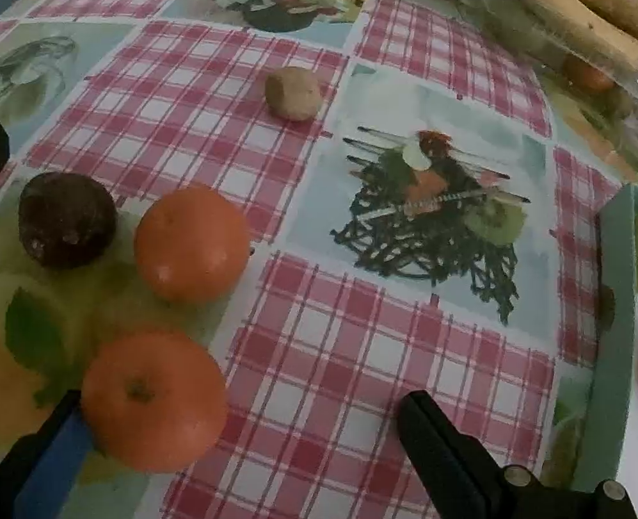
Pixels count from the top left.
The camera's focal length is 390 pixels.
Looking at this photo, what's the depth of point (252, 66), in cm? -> 18.2
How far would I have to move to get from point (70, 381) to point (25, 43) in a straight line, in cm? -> 23.4
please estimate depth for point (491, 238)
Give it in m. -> 0.159
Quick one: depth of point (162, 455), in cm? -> 8.1
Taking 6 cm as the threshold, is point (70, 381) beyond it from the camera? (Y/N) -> Y
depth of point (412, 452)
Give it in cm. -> 10.4
